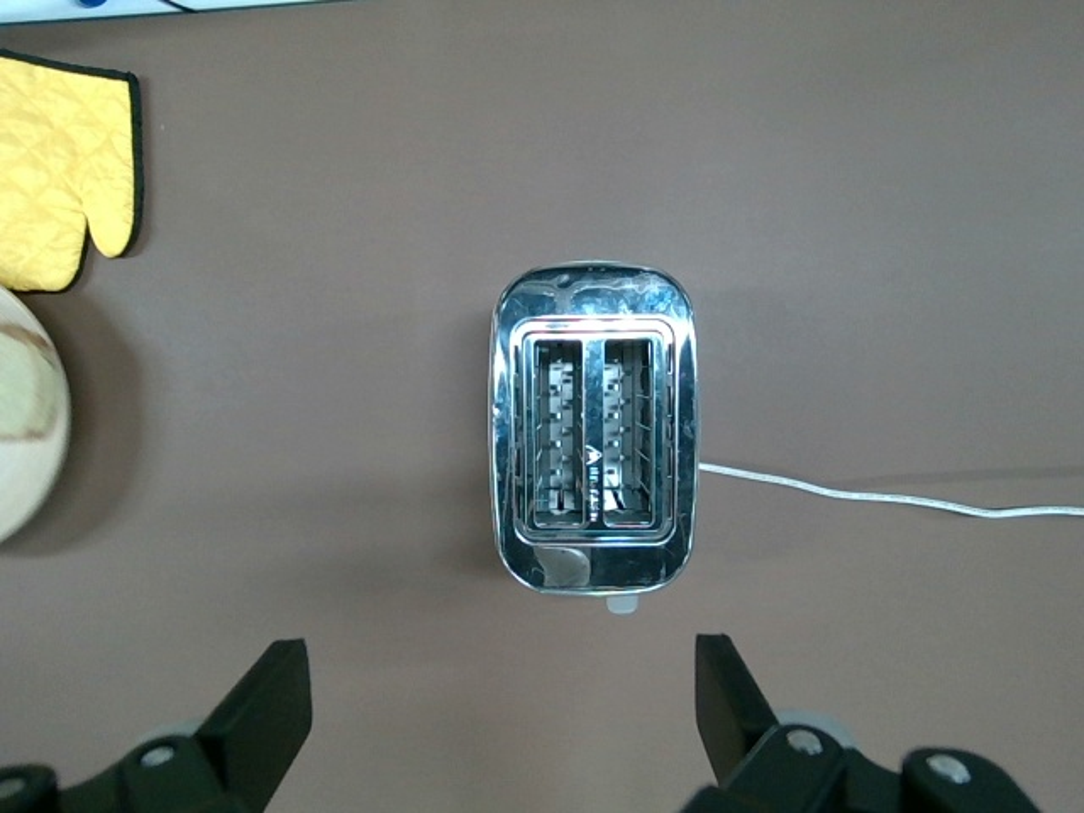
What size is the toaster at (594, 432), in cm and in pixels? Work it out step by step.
Physical size ≈ 24.6 cm
Endpoints: (594, 263), (594, 593)
Apparent size = 593 - 263 = 330 px
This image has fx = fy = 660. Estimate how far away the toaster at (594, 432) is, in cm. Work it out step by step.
Depth = focal length × physical size / apparent size = 660 × 24.6 / 330 = 49.2 cm
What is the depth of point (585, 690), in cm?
68.2
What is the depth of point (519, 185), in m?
0.656
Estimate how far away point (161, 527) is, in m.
0.683
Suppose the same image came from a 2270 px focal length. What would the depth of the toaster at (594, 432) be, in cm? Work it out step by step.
Depth = focal length × physical size / apparent size = 2270 × 24.6 / 330 = 169.2 cm
